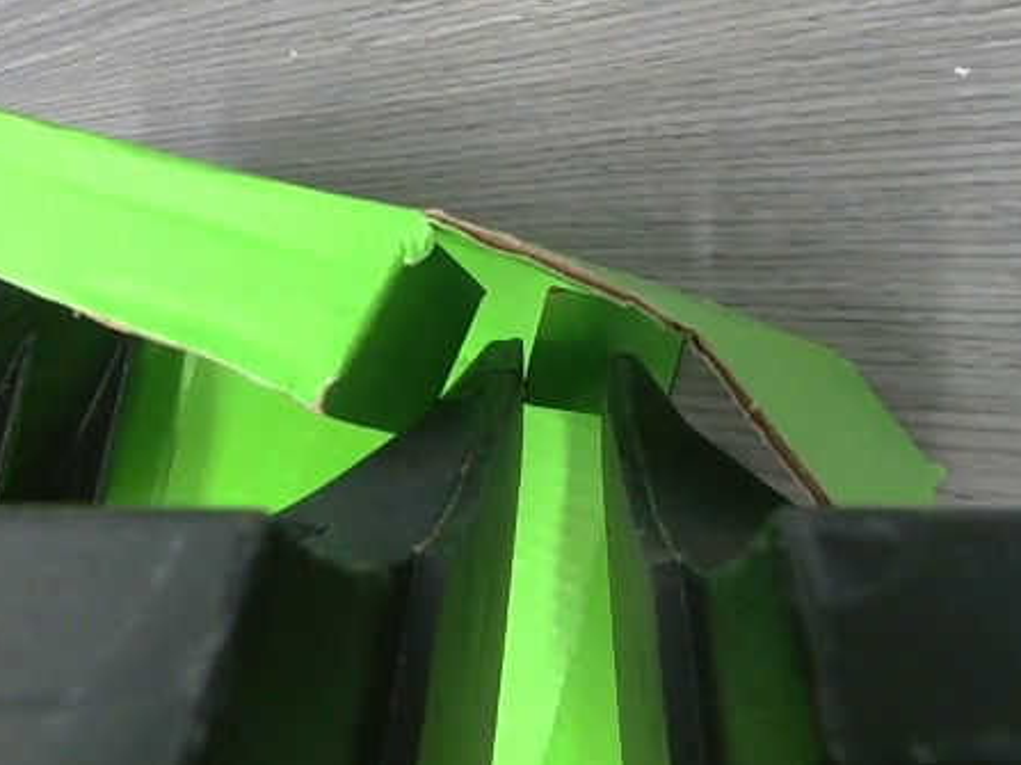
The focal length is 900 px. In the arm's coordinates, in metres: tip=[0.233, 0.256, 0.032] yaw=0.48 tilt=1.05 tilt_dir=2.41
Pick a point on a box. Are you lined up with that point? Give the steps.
Box: pixel (138, 256)
Where the gripper would land, going straight down: (557, 374)
Error right in the picture: about -0.022 m
Error up in the picture: about 0.016 m
Picture right, in the arm's axes = (cos(yaw), sin(yaw)) = (cos(0.48), sin(0.48)) = (0.887, 0.462)
Picture up, in the arm's axes = (-sin(yaw), cos(yaw)) = (-0.462, 0.887)
Move = error right * picture right + error up * picture up = -0.022 * (0.887, 0.462) + 0.016 * (-0.462, 0.887) = (-0.027, 0.004) m
New position = tip + move = (0.233, 0.256) + (-0.027, 0.004) = (0.206, 0.260) m
Distance to move = sqrt((-0.027)^2 + 0.004^2) = 0.027 m
Lined up (within 0.02 m)? 0.027 >= 0.02, so no
